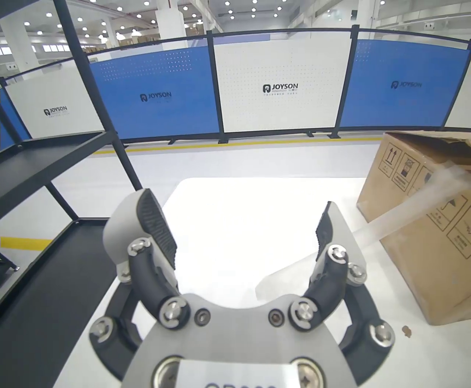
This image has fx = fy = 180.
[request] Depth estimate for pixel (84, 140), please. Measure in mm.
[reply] 432
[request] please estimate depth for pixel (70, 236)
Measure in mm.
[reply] 650
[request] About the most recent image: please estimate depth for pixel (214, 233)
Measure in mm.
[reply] 350
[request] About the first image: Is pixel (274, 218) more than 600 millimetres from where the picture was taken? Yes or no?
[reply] No
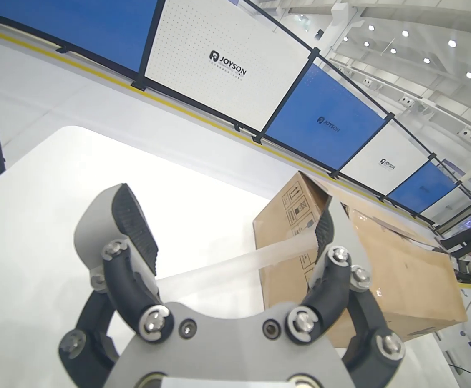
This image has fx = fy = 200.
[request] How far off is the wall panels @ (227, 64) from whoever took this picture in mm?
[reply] 1956
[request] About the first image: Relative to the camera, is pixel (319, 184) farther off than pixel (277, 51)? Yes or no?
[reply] No
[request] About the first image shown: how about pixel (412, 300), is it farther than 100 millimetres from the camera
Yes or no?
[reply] Yes
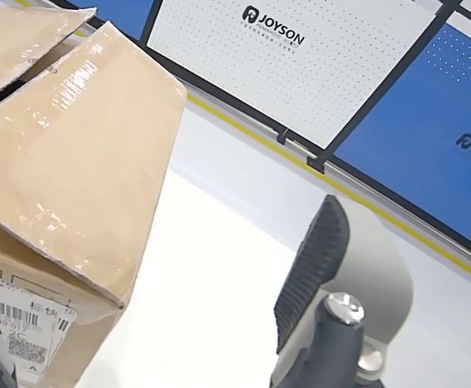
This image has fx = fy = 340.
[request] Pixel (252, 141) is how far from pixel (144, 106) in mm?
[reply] 1951
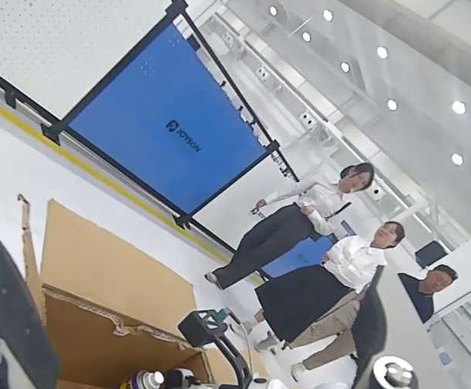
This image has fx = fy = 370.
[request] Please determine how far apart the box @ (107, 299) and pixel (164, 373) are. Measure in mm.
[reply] 216
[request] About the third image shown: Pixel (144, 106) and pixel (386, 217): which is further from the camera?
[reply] pixel (386, 217)
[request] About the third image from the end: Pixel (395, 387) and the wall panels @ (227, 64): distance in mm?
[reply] 2362
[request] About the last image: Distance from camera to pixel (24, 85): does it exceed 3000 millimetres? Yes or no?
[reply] No
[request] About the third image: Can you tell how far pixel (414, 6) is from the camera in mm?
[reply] 2024
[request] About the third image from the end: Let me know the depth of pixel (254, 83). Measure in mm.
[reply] 2119
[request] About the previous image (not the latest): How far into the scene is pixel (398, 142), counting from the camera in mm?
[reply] 2446
